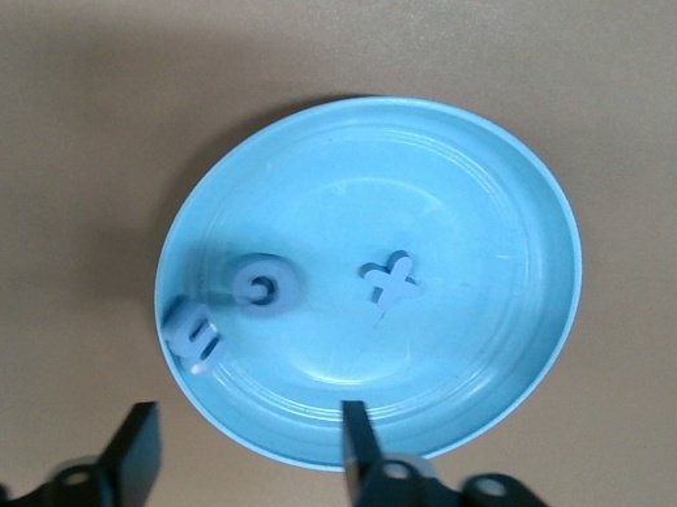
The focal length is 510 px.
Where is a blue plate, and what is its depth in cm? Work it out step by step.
Pixel: (419, 233)
Edge pixels: (156, 308), (579, 253)
Size in pixels = √((579 - 156)² + (308 - 253)²) = 427 px
Actual size ≈ 19.2 cm
Distance = focal length · actual size / size in pixels = 510 · 19.2 / 427 = 22.9 cm
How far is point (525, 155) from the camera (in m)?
0.208
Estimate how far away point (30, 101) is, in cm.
21.4
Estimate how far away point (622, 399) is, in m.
0.291
